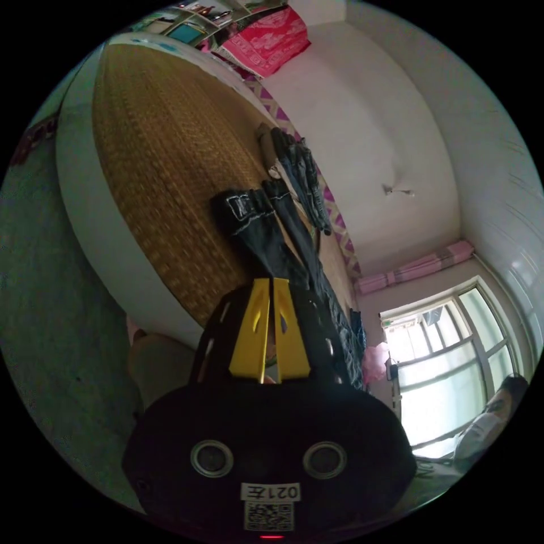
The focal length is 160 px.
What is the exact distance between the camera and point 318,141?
1.55 meters

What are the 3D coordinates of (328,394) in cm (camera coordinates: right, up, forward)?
(1.9, -4.2, 4.7)

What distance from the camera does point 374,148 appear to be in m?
1.38

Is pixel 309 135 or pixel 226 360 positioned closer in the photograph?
pixel 226 360

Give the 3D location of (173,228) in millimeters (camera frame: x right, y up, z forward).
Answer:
(-105, 50, 143)

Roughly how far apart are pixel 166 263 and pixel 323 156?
2.28 meters

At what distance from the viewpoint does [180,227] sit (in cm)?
14.7

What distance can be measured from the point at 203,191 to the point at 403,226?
2664mm

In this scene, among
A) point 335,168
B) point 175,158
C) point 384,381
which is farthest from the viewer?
point 335,168

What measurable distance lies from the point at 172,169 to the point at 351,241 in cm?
247.2

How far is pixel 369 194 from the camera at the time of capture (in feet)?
5.80

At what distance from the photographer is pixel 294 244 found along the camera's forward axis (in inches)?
15.72

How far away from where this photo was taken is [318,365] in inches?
2.47

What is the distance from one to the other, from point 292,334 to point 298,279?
25.7 centimetres

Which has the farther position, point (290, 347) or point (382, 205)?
point (382, 205)

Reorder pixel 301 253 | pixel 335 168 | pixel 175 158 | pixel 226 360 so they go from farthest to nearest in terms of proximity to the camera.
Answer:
pixel 335 168, pixel 301 253, pixel 175 158, pixel 226 360

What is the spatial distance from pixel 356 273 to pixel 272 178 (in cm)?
247.7

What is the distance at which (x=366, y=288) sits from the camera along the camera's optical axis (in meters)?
2.20

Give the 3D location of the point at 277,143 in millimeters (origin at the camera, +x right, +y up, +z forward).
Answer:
(11, 456, 433)

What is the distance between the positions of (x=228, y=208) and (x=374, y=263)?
8.792 ft

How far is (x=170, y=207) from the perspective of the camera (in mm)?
138

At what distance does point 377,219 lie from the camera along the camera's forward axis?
6.296ft

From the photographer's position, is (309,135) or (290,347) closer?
(290,347)
